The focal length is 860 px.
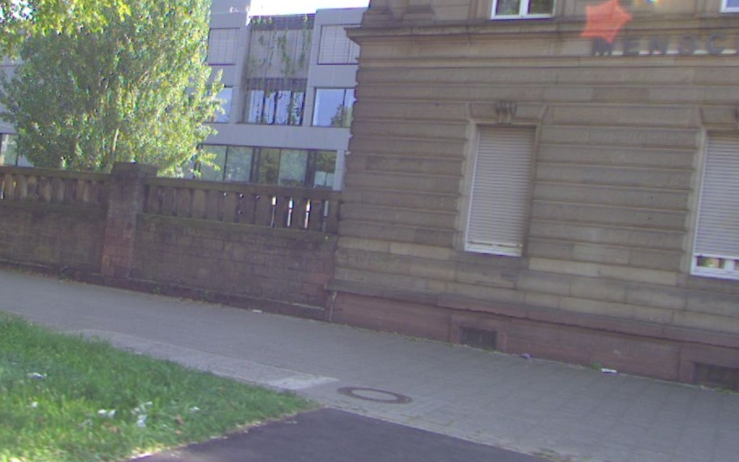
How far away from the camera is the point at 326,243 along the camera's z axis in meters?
16.2

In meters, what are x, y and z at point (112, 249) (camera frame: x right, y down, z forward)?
(-5.48, 0.36, 17.77)

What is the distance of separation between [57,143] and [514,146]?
21.8 m

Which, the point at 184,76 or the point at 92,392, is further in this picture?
the point at 184,76

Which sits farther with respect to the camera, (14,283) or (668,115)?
(14,283)

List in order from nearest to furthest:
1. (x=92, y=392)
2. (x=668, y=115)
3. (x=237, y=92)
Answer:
(x=92, y=392) → (x=668, y=115) → (x=237, y=92)

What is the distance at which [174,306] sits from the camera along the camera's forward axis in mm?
15462

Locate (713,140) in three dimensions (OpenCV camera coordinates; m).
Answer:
(5.07, -1.30, 14.29)

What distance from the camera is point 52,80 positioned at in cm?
3241

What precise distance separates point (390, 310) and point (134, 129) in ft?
67.9

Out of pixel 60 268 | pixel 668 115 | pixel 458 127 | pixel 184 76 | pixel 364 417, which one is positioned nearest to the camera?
pixel 364 417

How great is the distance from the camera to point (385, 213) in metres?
15.7

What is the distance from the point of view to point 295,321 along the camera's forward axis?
1519 centimetres

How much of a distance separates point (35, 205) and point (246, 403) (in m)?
13.4

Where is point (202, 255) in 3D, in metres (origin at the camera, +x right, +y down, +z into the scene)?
(-3.37, 0.47, 17.08)

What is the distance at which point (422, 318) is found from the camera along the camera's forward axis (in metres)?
15.3

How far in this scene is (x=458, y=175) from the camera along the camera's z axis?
1535cm

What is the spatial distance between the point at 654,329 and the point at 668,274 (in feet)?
2.72

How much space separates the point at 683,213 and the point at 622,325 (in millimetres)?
1831

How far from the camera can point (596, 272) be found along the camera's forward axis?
1445cm

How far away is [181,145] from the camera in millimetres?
34036

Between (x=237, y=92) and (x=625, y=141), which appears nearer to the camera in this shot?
(x=625, y=141)

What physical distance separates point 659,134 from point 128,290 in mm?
10173
